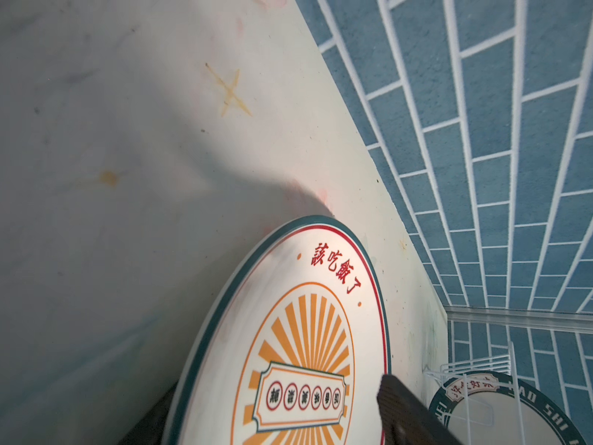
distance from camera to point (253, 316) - 11.7 centimeters
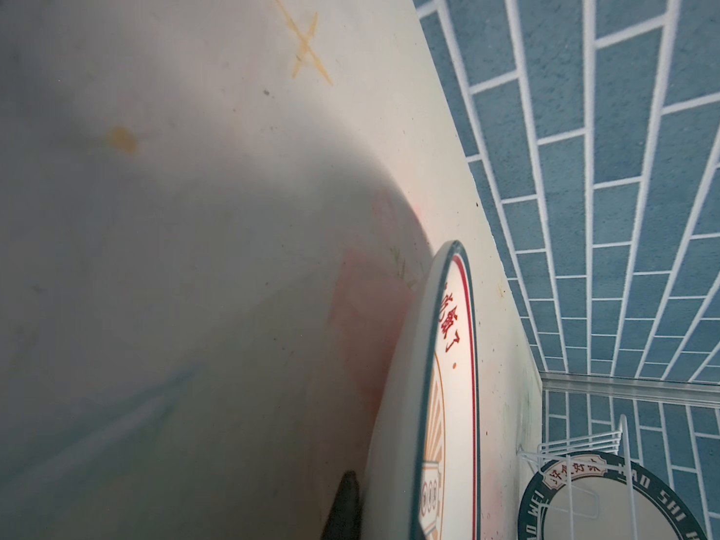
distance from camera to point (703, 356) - 51.0 centimeters
